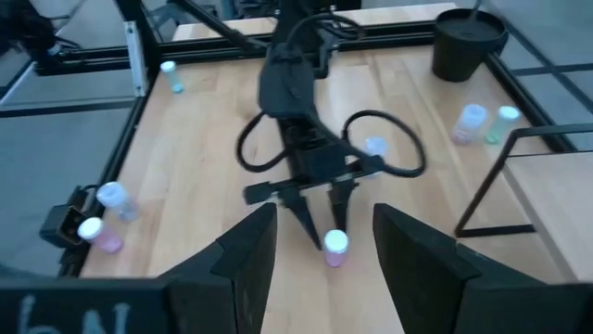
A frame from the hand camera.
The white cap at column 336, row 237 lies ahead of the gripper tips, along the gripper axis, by 0.20 m.
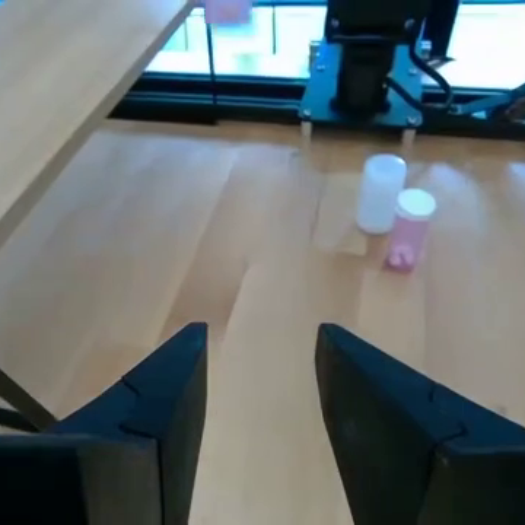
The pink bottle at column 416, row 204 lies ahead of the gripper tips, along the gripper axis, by 0.23 m.
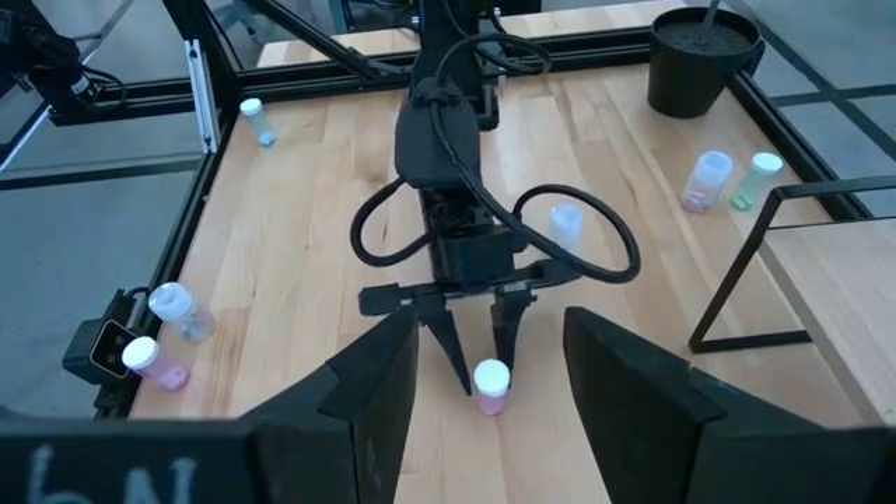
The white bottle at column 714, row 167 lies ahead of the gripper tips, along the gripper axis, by 0.36 m.
